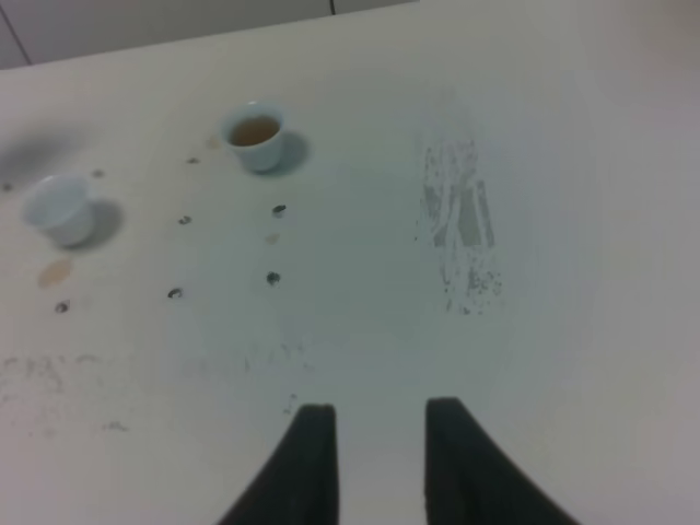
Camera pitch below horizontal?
48°
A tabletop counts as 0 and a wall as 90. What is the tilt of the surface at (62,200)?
44°
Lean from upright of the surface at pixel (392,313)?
90°
